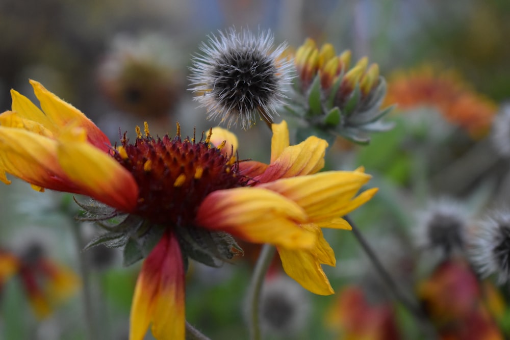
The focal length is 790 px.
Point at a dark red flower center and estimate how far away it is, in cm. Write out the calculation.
Pixel: (176, 175)
Edge pixels: (115, 157), (245, 182)
Span in pixels = √((245 − 115)² + (182 − 157)²) = 132 px
Physical span ≈ 2.7 cm
Distance = focal length × physical span / span in pixels = 790 × 2.7 / 132 = 16.2 cm
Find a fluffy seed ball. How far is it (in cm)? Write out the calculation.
Pixel: (240, 77)
Edge pixels: (190, 84), (289, 70)
Span in pixels = √((289 − 190)² + (84 − 70)²) = 100 px
Physical span ≈ 2.1 cm
Distance = focal length × physical span / span in pixels = 790 × 2.1 / 100 = 16.6 cm
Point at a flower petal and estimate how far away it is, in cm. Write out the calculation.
Pixel: (255, 217)
Edge pixels: (200, 205), (314, 235)
Span in pixels = √((314 − 200)² + (235 − 205)²) = 118 px
Physical span ≈ 2.0 cm
Distance = focal length × physical span / span in pixels = 790 × 2.0 / 118 = 13.4 cm
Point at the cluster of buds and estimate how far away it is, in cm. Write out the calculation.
Pixel: (338, 93)
Edge pixels: (298, 49), (376, 130)
Span in pixels = √((376 − 298)² + (130 − 49)²) = 112 px
Physical span ≈ 2.6 cm
Distance = focal length × physical span / span in pixels = 790 × 2.6 / 112 = 18.3 cm
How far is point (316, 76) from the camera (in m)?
0.182
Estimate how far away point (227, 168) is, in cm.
16.2
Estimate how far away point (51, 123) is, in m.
0.162
